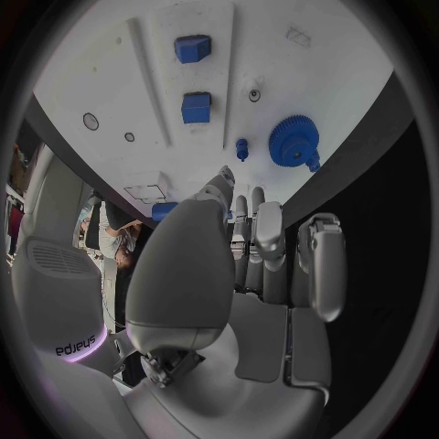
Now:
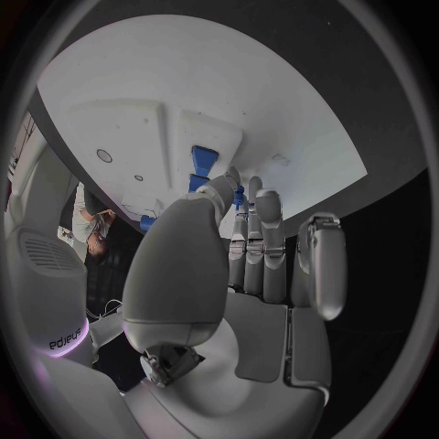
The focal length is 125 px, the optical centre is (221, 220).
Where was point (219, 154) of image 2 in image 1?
[211, 39]
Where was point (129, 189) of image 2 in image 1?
[129, 168]
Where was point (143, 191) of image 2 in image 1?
[142, 164]
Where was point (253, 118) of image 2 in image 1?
out of view
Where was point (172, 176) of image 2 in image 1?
[166, 119]
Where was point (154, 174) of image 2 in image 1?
[142, 119]
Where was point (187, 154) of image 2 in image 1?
[171, 59]
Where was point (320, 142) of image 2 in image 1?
out of view
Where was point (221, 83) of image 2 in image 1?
out of view
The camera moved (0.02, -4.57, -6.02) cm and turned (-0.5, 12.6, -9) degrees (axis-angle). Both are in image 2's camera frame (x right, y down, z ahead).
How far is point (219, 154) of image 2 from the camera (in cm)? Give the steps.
Match in image 1: (211, 39)
Lens distortion: too large to triangulate
Estimated depth ≈ 10.6 cm
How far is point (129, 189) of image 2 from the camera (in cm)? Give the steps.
Match in image 1: (129, 168)
Lens distortion: too large to triangulate
Estimated depth ≈ 18.0 cm
